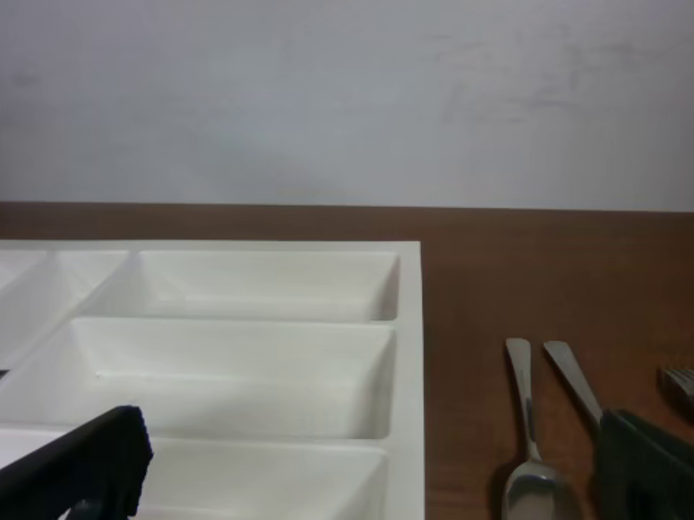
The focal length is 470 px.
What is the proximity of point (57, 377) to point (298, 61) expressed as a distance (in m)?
0.413

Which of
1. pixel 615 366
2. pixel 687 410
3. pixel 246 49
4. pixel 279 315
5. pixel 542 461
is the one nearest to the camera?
pixel 542 461

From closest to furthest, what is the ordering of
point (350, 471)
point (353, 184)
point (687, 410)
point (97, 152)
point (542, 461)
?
point (350, 471) < point (542, 461) < point (687, 410) < point (353, 184) < point (97, 152)

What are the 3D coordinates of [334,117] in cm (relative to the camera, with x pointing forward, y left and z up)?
(58.0, 1.5, 17.6)

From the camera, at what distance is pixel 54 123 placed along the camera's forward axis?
0.647 meters

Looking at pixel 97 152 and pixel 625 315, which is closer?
pixel 625 315

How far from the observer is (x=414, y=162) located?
1.936ft

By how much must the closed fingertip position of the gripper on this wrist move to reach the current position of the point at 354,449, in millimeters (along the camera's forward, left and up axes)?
(137, 0, -59)

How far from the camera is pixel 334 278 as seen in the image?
1.374 ft

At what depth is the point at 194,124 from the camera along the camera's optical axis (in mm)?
615

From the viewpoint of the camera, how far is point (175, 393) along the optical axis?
34.5 cm

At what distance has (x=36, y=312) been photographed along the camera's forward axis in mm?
423

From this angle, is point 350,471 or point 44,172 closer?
point 350,471

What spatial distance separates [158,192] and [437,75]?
16.25 inches

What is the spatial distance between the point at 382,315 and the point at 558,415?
162mm

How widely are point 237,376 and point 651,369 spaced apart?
307 mm

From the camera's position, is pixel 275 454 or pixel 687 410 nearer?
pixel 275 454

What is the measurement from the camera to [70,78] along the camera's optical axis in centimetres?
61.2

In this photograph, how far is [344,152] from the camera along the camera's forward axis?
59.9 centimetres

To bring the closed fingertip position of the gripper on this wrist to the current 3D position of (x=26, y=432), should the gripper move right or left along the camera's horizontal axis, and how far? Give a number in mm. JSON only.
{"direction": "left", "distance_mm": 170}

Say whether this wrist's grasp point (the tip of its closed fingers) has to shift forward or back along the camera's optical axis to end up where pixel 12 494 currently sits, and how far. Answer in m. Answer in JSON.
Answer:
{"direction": "back", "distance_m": 0.032}

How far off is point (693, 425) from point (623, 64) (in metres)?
0.392

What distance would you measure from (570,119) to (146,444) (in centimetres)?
56.8

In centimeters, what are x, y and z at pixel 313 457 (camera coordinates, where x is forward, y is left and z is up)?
(23.6, 1.7, -9.9)

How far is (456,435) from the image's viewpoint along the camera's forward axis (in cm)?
29.6

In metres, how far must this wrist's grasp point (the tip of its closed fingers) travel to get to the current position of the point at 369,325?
0.227

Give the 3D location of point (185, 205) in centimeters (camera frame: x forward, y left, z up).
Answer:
(66.5, 22.5, 7.6)
